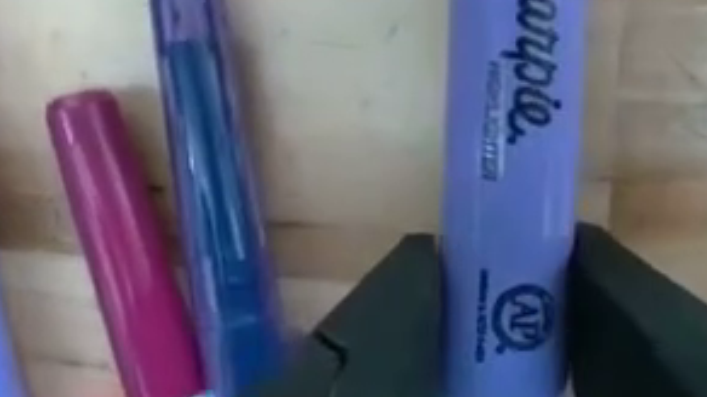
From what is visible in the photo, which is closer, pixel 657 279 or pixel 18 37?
pixel 657 279

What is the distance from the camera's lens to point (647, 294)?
3.23 inches

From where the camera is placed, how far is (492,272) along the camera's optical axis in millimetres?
91

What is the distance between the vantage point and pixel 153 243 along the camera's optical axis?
0.11 meters

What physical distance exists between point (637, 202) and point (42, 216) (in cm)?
8.2

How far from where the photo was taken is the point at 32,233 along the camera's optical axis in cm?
11.7

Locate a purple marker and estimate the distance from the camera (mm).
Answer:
[519,56], 86 mm

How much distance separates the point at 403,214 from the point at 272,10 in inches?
1.25

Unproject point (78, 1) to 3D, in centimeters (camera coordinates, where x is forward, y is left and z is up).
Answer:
(10.8, 3.7, 2.7)

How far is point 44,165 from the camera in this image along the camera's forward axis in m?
0.11

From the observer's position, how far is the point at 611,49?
94mm

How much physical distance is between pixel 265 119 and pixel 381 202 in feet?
0.06

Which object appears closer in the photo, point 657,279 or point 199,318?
point 657,279

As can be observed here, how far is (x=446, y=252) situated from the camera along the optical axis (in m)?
0.09

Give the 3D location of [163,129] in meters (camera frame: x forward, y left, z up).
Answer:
(0.110, 0.025, 0.010)

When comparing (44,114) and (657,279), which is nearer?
(657,279)

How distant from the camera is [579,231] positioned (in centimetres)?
9.8

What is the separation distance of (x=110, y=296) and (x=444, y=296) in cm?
4.4
